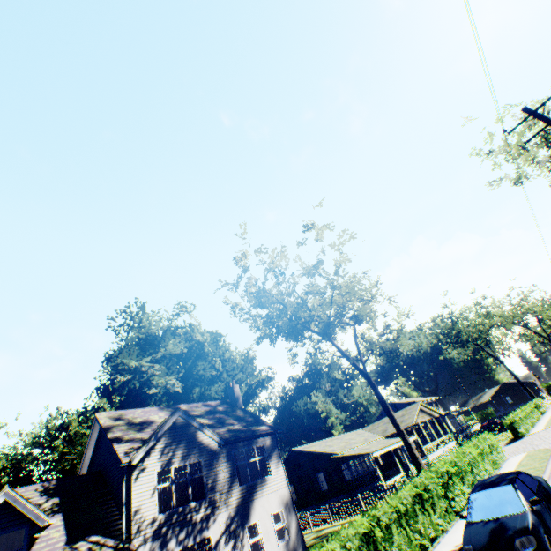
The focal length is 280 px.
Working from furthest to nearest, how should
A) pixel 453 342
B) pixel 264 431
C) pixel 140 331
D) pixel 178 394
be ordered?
pixel 453 342 > pixel 178 394 > pixel 140 331 > pixel 264 431

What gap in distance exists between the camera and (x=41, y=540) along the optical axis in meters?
12.4

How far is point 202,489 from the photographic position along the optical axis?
16273 millimetres

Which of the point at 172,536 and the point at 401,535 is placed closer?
the point at 401,535

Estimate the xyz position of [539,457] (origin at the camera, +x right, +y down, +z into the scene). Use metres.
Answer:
(15.68, 10.92, 16.64)

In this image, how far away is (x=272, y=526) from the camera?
17155mm

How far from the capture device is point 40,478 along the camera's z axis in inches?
1280

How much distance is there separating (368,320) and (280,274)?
30.6 ft

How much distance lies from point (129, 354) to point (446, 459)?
146 feet

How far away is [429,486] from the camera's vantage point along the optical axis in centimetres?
1237

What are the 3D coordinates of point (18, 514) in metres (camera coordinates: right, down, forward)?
(-10.48, 9.79, 11.57)

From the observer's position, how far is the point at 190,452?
16901 mm

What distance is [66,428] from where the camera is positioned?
35.9 metres

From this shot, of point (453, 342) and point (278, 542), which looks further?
point (453, 342)

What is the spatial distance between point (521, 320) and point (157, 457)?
91148 mm

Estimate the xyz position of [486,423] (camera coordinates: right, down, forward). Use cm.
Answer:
(3027, 2154, 4039)

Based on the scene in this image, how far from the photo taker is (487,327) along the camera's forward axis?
55.3 m

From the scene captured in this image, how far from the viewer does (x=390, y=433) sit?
3543 centimetres

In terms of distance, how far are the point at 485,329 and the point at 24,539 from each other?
67.0m

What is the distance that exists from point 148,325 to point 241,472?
30.4m

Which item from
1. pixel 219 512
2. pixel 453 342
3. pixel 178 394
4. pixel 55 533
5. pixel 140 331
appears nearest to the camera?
pixel 55 533

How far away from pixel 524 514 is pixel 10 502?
59.1 feet

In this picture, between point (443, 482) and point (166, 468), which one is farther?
point (166, 468)
